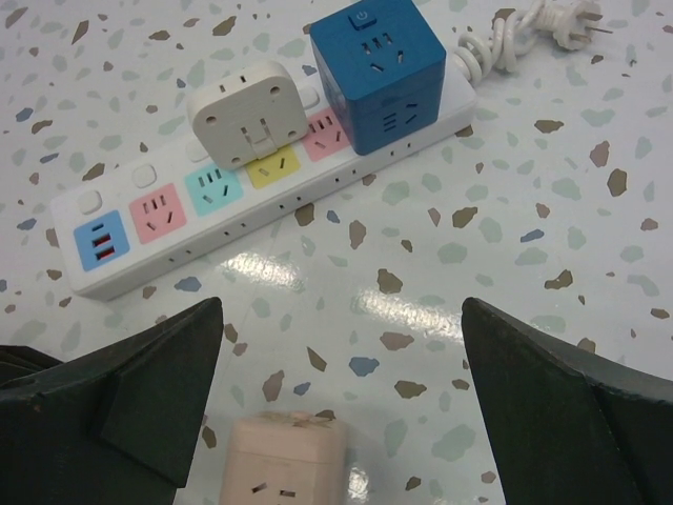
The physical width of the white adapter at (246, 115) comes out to 6.3 centimeters.
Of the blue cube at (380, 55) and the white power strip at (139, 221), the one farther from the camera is the white power strip.
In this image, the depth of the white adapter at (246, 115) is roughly 23.9 centimeters.
